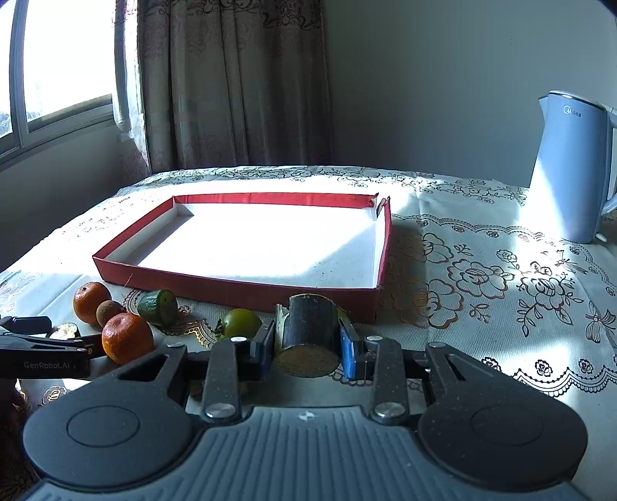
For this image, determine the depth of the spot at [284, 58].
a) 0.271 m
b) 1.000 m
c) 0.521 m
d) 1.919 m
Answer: b
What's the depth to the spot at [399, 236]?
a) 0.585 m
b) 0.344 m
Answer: b
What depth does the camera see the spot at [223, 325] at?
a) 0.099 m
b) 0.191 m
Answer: b
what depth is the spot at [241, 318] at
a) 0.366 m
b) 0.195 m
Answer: b
